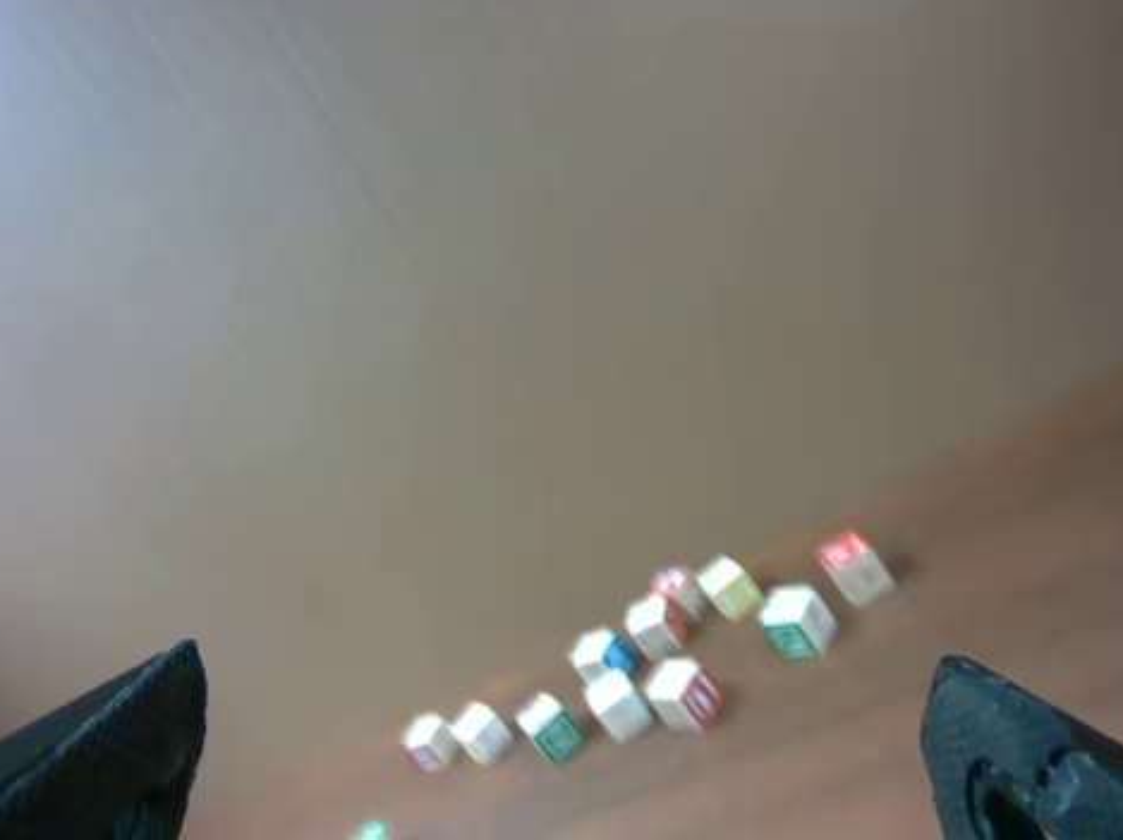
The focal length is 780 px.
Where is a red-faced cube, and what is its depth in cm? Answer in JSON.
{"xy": [686, 700], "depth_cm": 47.6}
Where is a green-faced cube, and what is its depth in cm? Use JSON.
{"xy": [549, 723], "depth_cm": 54.4}
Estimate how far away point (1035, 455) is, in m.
0.51
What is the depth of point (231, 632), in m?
0.79
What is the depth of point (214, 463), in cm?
72.3
